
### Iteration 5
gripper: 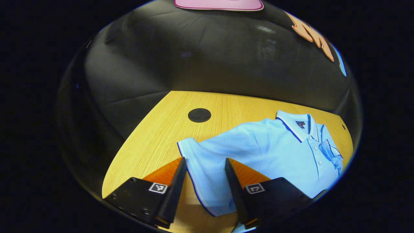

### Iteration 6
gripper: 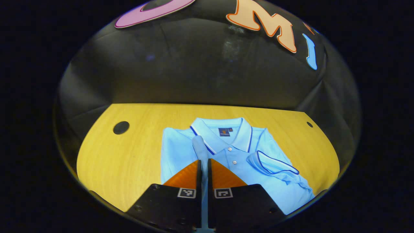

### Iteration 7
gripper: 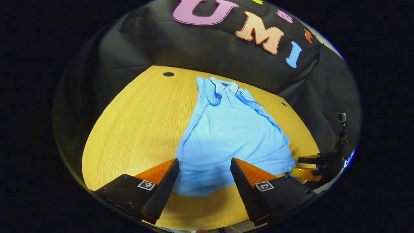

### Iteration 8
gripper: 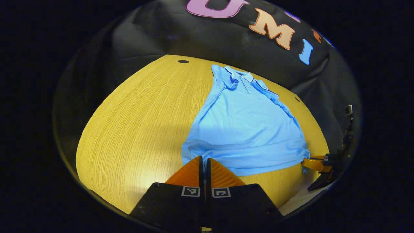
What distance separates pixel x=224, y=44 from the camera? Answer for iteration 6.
0.208 meters

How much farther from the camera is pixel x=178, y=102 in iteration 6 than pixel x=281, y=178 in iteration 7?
0.259 meters

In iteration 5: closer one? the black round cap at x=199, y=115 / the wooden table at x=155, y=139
The wooden table

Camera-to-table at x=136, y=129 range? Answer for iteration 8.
0.151 meters

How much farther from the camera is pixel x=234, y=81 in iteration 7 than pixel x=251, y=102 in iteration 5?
0.302 meters

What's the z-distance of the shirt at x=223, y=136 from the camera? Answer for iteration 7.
0.252 meters

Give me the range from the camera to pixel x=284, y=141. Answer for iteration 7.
0.288 meters

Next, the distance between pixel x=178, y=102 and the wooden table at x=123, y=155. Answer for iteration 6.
0.243 meters

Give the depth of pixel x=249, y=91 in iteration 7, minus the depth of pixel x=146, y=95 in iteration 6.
0.258 meters

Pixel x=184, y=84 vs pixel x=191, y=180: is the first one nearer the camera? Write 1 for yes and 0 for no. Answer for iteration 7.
0

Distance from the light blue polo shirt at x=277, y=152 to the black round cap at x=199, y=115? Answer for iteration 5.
0.189 meters

